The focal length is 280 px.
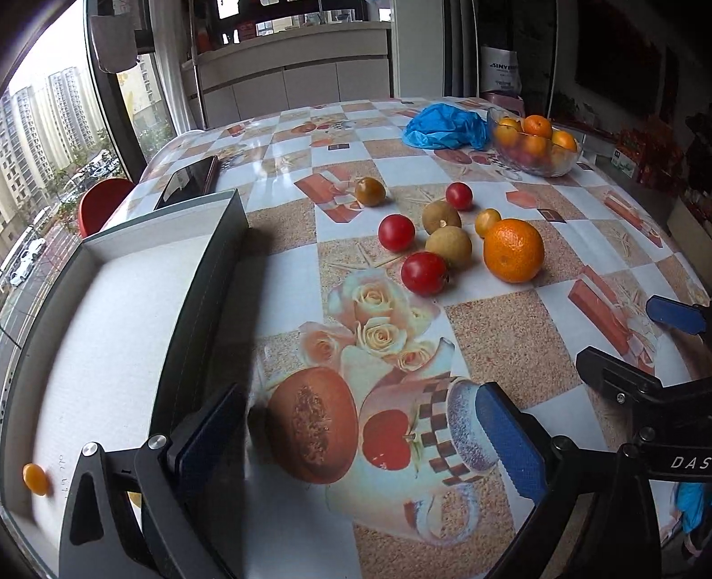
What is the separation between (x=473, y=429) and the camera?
0.329 ft

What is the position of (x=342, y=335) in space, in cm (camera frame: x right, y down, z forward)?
(-0.7, 2.3, 13.7)

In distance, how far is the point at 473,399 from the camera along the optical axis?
11.0cm

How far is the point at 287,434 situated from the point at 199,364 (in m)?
0.057

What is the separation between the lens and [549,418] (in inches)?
3.77

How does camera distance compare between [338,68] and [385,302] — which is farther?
[338,68]

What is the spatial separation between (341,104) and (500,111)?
0.359 metres

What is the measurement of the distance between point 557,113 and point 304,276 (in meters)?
2.816

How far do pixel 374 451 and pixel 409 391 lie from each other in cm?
3.1

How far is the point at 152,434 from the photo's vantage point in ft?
0.232

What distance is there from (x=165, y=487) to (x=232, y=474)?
2.35 inches

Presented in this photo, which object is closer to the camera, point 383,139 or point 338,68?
point 383,139

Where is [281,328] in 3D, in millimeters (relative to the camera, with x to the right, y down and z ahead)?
(-40, 20, 143)

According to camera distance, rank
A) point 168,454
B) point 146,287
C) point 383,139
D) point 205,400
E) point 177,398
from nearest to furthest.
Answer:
1. point 168,454
2. point 177,398
3. point 205,400
4. point 146,287
5. point 383,139

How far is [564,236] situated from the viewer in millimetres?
179

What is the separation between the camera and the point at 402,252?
0.175m

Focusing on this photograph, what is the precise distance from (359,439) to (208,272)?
116 mm

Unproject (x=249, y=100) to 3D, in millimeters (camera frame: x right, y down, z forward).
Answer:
(-597, -1065, 1208)

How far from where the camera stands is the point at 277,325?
0.472 ft

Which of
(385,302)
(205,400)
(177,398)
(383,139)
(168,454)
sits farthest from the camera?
(383,139)

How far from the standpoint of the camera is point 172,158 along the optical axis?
1.318 ft

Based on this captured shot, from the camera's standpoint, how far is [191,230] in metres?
0.203

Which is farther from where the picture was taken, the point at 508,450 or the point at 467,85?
the point at 467,85
